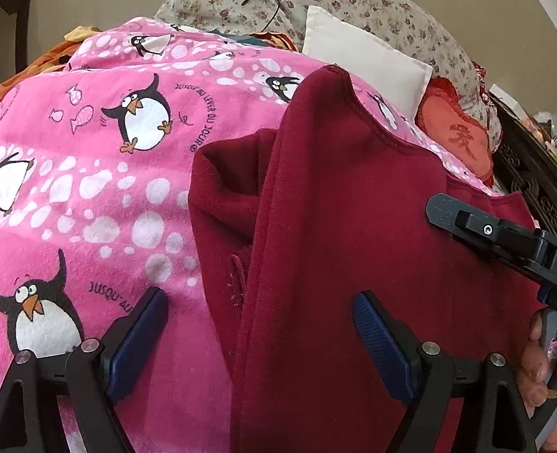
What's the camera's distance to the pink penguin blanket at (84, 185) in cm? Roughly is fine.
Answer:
About 12 cm.
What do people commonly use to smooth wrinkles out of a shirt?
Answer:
A clothes iron
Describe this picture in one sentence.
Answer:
A hand-held gripper reaches toward a dark red cloth lying on pink fabric printed with penguins and white spots, with pillows and other fabrics behind.
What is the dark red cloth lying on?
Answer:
The pink penguin-print fabric
